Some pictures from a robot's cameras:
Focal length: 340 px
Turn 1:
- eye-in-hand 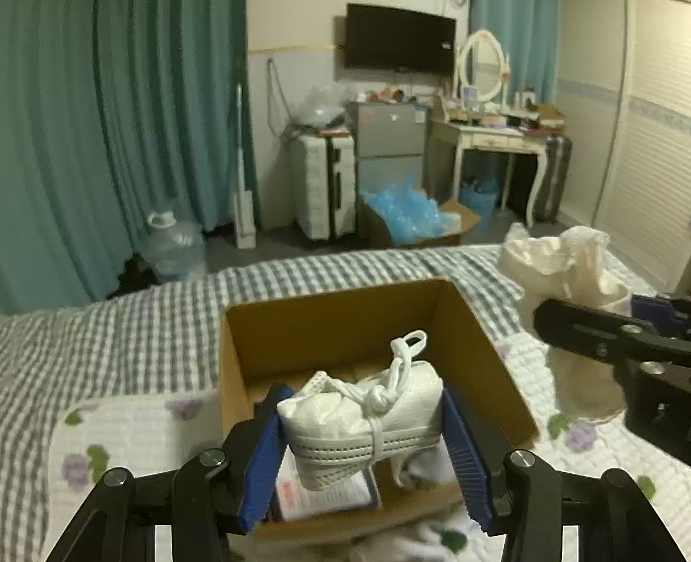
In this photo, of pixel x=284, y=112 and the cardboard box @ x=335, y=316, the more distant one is pixel x=284, y=112.
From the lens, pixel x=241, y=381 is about 0.31 meters away.
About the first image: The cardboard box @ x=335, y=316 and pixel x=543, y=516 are 0.28 meters apart.
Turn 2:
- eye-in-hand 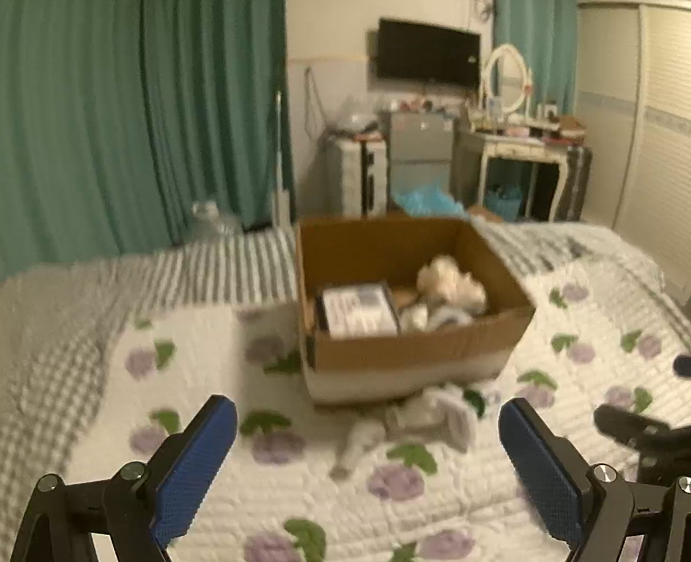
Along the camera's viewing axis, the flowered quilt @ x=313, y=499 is 0.24 meters out.
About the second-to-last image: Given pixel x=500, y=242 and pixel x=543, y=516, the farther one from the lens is pixel x=500, y=242.
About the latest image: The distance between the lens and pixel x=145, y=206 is 1.72 meters.
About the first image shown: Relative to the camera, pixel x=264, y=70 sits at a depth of 1.66 meters.
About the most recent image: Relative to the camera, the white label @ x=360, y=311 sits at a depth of 0.35 meters.
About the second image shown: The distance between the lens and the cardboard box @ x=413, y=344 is 0.27 meters.
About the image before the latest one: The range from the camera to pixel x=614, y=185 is 1.76 meters.
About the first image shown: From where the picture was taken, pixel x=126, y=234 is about 1.83 meters away.
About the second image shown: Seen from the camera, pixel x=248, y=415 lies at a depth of 0.31 meters.
